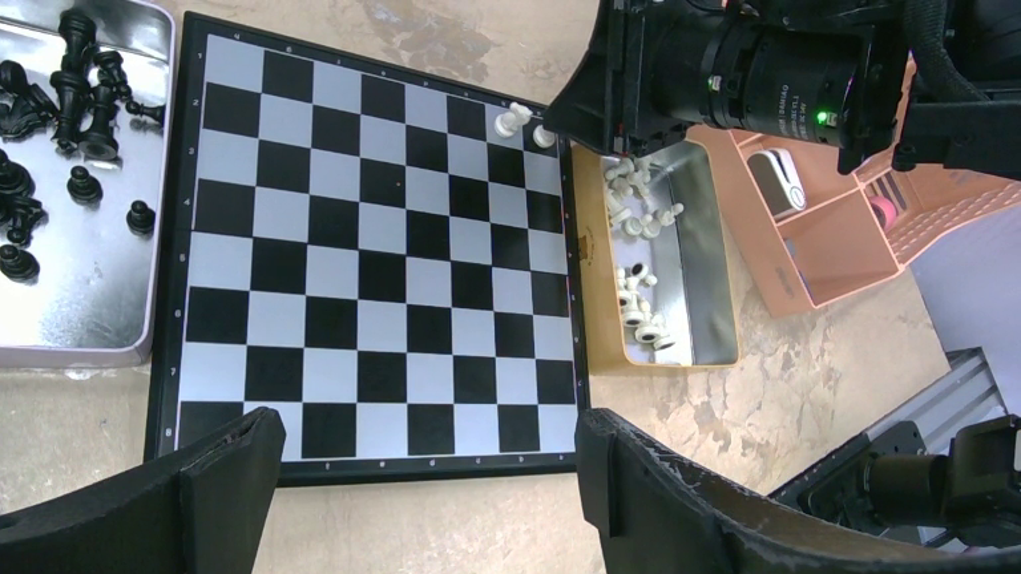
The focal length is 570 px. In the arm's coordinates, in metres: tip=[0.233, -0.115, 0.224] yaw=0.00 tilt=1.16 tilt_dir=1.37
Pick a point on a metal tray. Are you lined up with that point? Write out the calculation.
Metal tray: pixel (68, 319)
Spot straight below the gripper: (305, 458)
Offset right in the picture ≈ -0.126 m
Offset up in the picture ≈ 0.067 m
Picture right, in the arm's axes = (cos(yaw), sin(yaw)) = (cos(0.00), sin(0.00)) = (1.000, 0.000)
Picture up, in the arm's axes = (-sin(yaw), cos(yaw)) = (0.000, 1.000)
Move = offset right × picture right + offset up × picture up = -0.126 × (1.000, 0.000) + 0.067 × (0.000, 1.000) = (-0.126, 0.067) m
Target = tip + move = (0.233, -0.115) + (-0.126, 0.067) = (0.107, -0.048) m
Distance to move = √((-0.126)² + 0.067²) = 0.143 m
Lined up (within 0.02 m)? 0.143 ≥ 0.02, so no
